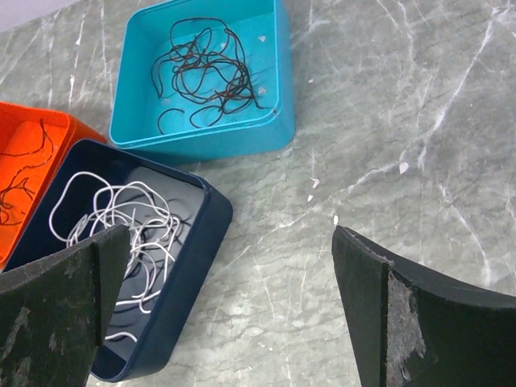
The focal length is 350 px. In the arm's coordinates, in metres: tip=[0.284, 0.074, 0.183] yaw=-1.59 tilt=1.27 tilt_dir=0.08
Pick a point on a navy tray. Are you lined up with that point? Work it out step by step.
Navy tray: at (205, 225)
Where the gripper would land, going straight down: (304, 284)
Error right in the image ~ -0.075 m
Error up in the image ~ 0.049 m
Image right, in the arm's axes = (cos(yaw), sin(yaw)) = (cos(-1.59), sin(-1.59)) = (-0.019, -1.000)
Image up, in the arm's axes = (-sin(yaw), cos(yaw)) = (1.000, -0.019)
Move = error right * image right + error up * image up = -0.075 * (-0.019, -1.000) + 0.049 * (1.000, -0.019) = (0.050, 0.074) m
Target = tip + move = (0.284, 0.074) + (0.050, 0.074) = (0.334, 0.148) m
Length of the move = sqrt(0.050**2 + 0.074**2) = 0.089 m
Lined up (within 0.02 m)? 0.089 >= 0.02, so no
